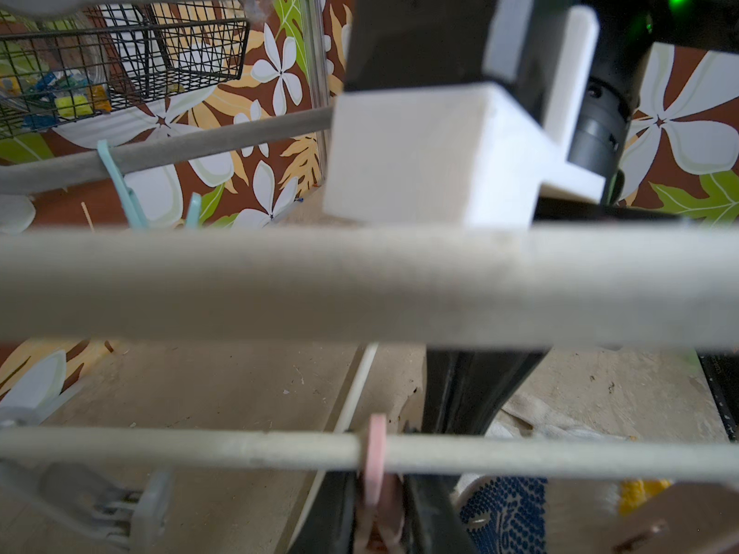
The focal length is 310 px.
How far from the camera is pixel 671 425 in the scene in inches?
12.95

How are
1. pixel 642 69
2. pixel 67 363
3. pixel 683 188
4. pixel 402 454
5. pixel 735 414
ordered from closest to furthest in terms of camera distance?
pixel 402 454, pixel 642 69, pixel 735 414, pixel 67 363, pixel 683 188

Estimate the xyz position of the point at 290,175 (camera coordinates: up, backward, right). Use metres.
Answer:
(0.218, -0.713, -0.177)

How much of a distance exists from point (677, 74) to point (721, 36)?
0.510 m

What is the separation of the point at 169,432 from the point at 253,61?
0.634m

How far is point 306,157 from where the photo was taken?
75.0 cm

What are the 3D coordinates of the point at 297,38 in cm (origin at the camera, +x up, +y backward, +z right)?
(45.2, -62.7, -14.4)

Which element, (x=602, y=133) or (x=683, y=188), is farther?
(x=683, y=188)

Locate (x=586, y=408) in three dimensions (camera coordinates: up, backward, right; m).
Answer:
(-0.142, -0.347, 0.251)

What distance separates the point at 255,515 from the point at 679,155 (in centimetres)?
77.7

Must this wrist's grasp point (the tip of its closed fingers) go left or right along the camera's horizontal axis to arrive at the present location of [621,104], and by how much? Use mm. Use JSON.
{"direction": "right", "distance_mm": 101}

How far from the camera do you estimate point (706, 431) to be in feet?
1.060

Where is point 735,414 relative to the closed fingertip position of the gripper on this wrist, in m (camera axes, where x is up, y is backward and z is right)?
(-0.098, -0.240, 0.414)

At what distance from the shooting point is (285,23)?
591 mm

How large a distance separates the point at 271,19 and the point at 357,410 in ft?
2.083

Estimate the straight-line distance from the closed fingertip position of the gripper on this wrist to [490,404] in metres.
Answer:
0.041

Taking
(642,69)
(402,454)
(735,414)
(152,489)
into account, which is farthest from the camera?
(735,414)

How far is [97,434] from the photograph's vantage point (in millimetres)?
74

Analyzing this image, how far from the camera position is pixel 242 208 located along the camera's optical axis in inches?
23.98

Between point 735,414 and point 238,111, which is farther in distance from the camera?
point 238,111

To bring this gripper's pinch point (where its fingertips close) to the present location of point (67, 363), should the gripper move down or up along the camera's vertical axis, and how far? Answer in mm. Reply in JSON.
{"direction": "down", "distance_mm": 53}

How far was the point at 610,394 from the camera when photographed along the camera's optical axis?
1.174 ft

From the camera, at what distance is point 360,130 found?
0.164ft

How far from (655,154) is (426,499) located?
2.316 ft

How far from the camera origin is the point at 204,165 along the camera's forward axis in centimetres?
51.4

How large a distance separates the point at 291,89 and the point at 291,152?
116 mm

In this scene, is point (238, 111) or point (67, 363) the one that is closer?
point (67, 363)
